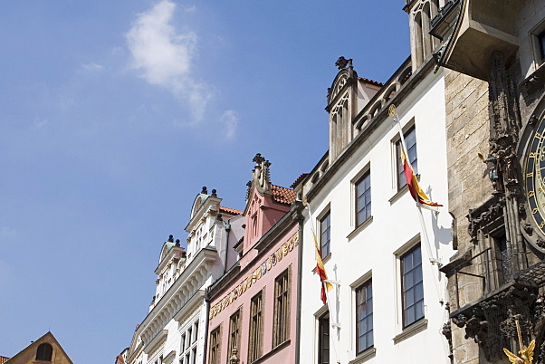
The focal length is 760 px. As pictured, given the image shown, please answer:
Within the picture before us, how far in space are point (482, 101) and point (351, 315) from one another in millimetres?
6585

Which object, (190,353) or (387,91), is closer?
(387,91)

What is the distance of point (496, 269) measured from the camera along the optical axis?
10.8m

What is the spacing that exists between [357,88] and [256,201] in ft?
24.4

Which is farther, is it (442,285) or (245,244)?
(245,244)

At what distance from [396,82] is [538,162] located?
24.2 ft

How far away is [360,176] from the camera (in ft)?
60.9

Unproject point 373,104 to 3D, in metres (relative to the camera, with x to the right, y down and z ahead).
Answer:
(2.46, -1.88, 18.48)

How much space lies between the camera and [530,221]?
10290mm

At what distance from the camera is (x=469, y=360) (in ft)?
35.9

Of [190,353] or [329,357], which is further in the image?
[190,353]

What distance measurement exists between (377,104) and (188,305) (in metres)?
15.7

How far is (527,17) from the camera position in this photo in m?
11.9

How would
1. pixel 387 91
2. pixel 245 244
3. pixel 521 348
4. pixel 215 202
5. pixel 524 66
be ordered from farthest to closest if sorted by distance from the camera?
pixel 215 202 → pixel 245 244 → pixel 387 91 → pixel 524 66 → pixel 521 348

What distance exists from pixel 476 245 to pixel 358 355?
5697mm

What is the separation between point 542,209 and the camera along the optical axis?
1013 cm

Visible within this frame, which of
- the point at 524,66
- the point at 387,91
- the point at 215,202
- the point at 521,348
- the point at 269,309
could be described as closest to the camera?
the point at 521,348

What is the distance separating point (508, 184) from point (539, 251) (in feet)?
3.91

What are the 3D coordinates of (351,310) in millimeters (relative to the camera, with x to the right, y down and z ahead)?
(1819, 2944, 17213)

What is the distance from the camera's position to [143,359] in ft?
127

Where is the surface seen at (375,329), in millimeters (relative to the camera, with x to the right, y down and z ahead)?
(2175, 3117, 15808)

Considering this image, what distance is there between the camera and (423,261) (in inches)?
573

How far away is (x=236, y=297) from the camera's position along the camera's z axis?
25940mm
